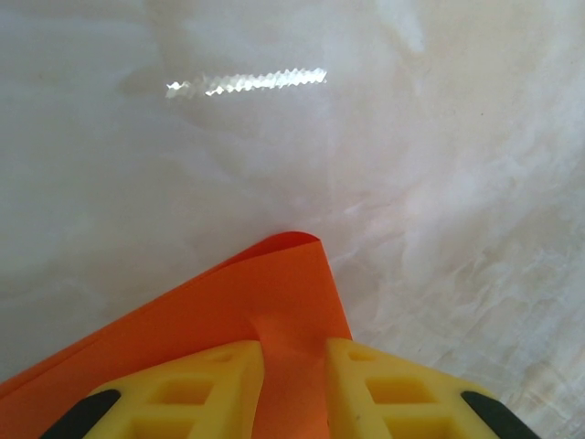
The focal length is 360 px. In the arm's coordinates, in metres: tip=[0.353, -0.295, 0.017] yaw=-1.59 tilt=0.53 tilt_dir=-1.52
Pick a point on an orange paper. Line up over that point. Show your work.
Orange paper: at (271, 294)
Where the gripper would land: (287, 350)
Offset right in the picture: about -0.004 m
Offset up in the picture: about 0.019 m
Picture right, in the arm's axes = (cos(yaw), sin(yaw)) = (cos(-1.59), sin(-1.59)) = (-0.019, -1.000)
Picture up, in the arm's axes = (-sin(yaw), cos(yaw)) = (1.000, -0.019)
Move = offset right * picture right + offset up * picture up = -0.004 * (-0.019, -1.000) + 0.019 * (1.000, -0.019) = (0.019, 0.004) m
New position = tip + move = (0.353, -0.295) + (0.019, 0.004) = (0.372, -0.291) m
Length of the move = sqrt(0.019^2 + 0.004^2) = 0.019 m
Lined up before the move (within 0.02 m)? 0.019 < 0.02, so yes
